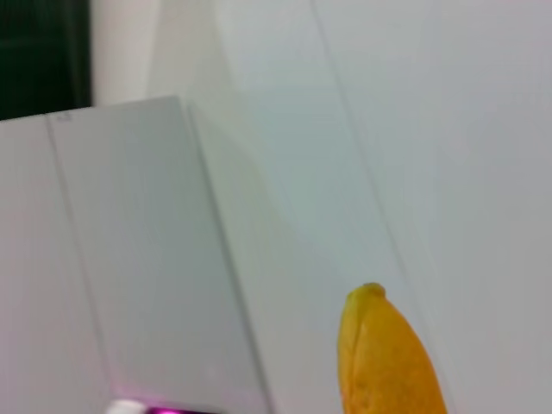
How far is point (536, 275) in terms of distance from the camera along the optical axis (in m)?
0.474

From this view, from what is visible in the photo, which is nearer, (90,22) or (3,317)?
(3,317)

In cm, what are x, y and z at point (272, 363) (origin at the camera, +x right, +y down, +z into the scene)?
(-2.0, 35.7, 120.6)

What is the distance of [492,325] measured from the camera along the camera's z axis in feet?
1.773

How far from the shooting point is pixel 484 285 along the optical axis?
53.7 cm

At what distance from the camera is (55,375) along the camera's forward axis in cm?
121.5

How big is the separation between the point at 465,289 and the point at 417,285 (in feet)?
0.276

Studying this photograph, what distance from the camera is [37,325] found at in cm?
122.9

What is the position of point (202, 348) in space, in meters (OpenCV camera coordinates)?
(-0.194, 0.343, 1.284)

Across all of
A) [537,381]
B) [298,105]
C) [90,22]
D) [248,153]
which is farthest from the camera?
[90,22]

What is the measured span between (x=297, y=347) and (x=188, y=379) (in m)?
0.360

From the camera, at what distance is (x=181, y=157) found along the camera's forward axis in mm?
1373

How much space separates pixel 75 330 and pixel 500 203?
1.060 m

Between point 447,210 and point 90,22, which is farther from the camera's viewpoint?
point 90,22

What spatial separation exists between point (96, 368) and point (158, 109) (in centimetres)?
66.4

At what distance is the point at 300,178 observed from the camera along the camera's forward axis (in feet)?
2.850

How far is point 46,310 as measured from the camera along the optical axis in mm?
1239

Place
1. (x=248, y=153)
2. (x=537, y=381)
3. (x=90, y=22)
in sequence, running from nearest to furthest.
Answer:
(x=537, y=381), (x=248, y=153), (x=90, y=22)

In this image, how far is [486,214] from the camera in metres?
0.513

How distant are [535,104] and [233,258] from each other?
3.160ft

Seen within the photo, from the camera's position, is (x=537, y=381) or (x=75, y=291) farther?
(x=75, y=291)

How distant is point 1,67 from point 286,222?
317.7 cm

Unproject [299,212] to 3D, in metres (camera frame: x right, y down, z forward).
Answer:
(0.031, 0.006, 0.901)
